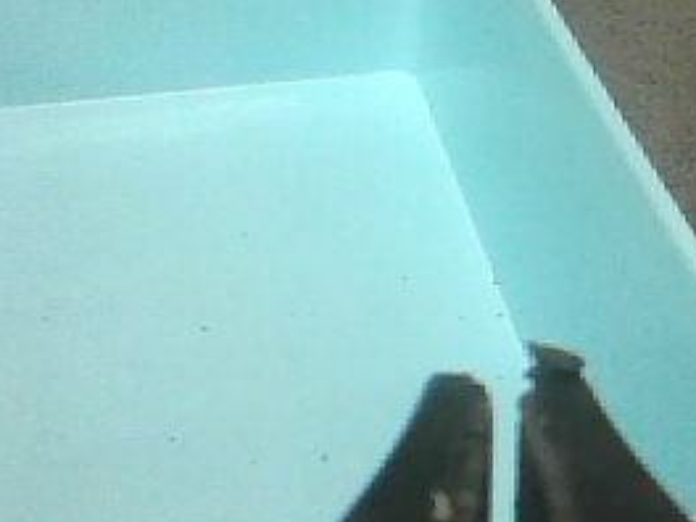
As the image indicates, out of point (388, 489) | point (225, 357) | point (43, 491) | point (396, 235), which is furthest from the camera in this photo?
point (396, 235)

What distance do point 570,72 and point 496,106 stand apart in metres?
0.07

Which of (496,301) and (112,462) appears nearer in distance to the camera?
(112,462)

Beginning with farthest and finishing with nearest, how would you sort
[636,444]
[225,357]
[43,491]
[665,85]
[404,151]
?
1. [665,85]
2. [404,151]
3. [225,357]
4. [43,491]
5. [636,444]

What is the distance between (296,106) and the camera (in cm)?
47.5

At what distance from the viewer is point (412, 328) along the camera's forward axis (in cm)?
38.3

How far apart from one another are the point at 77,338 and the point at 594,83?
168mm

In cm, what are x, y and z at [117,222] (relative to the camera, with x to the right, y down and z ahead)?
(-7.2, -1.3, 42.4)

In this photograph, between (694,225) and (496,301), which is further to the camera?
(694,225)

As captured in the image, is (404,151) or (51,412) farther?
(404,151)

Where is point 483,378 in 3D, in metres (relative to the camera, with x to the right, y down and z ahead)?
(0.038, 0.033, 0.366)

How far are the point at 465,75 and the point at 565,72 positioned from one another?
0.336 ft

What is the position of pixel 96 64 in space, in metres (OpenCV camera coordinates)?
(-0.089, -0.070, 0.471)

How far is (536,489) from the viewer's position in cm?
9.1

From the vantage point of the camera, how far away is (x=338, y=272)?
40.2 cm

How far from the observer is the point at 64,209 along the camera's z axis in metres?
0.43

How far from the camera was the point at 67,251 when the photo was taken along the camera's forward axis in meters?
0.41

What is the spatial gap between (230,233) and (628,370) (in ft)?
0.55

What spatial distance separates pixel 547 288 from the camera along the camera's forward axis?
0.35 metres

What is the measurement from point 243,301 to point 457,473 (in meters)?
0.30

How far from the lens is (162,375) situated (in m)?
0.37

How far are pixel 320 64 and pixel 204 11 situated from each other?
48 millimetres

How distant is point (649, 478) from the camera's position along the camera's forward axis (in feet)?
0.30
